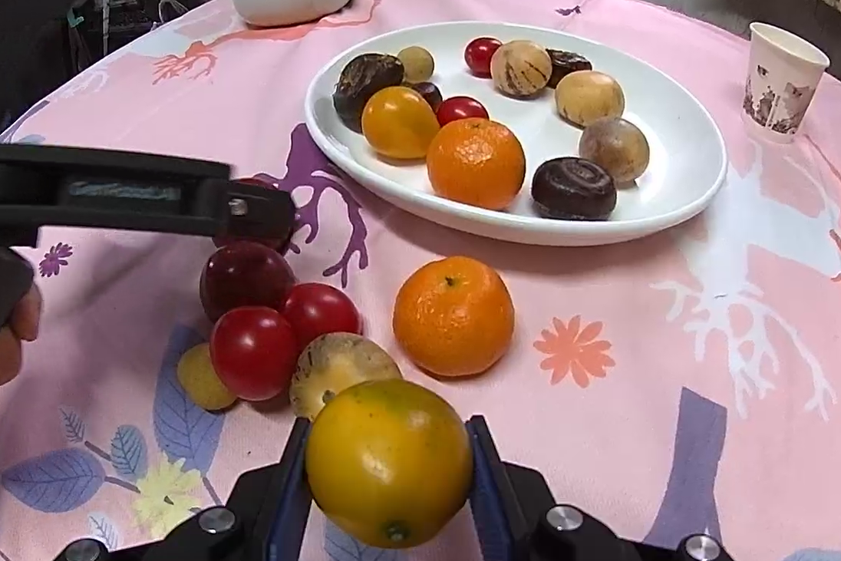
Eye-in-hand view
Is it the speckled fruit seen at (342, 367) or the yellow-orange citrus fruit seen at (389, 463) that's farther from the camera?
The speckled fruit.
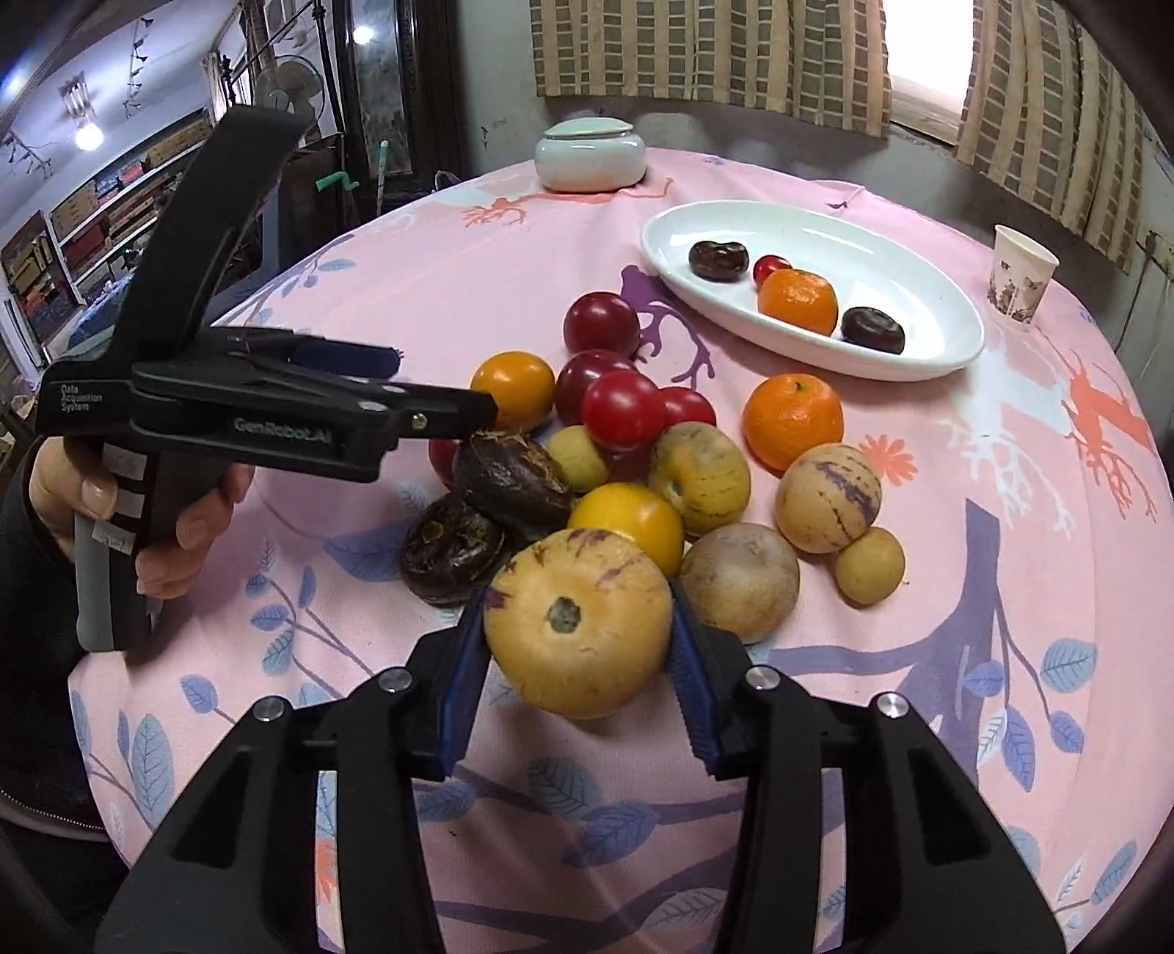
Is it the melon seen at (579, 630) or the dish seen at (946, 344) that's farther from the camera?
The dish.
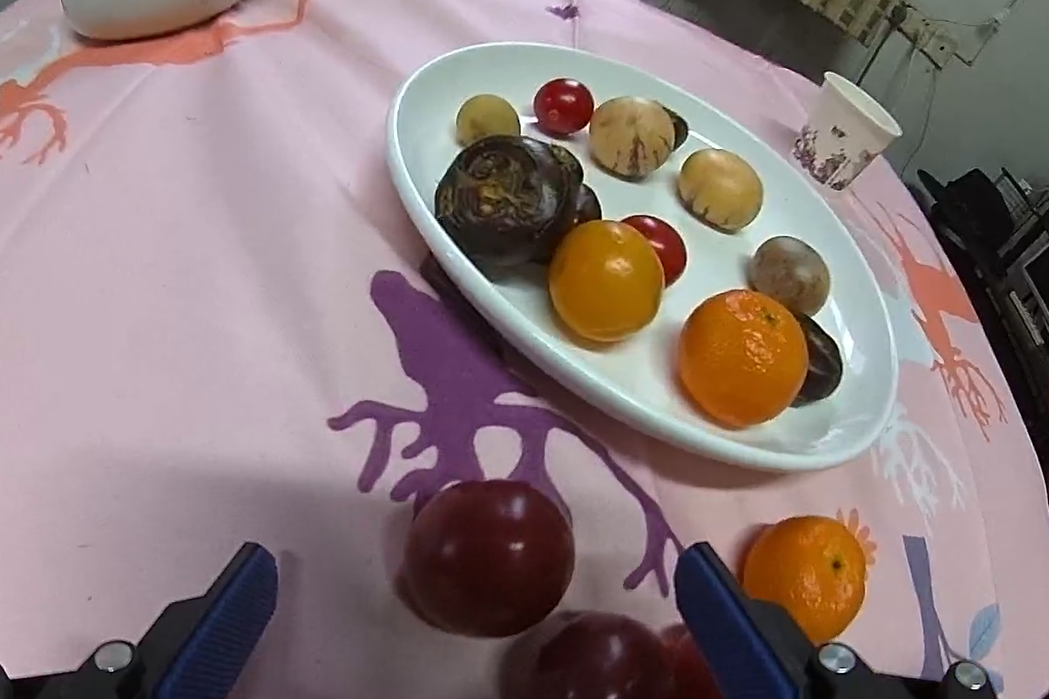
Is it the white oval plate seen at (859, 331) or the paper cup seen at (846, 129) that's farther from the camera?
The paper cup.
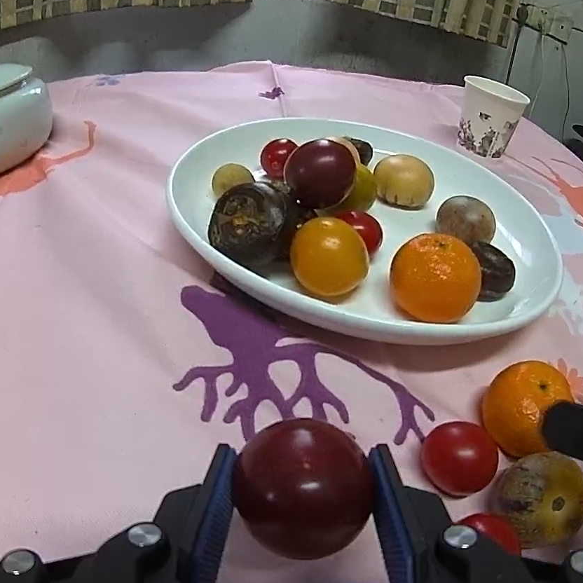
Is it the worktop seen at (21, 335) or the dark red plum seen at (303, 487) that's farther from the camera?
The worktop.
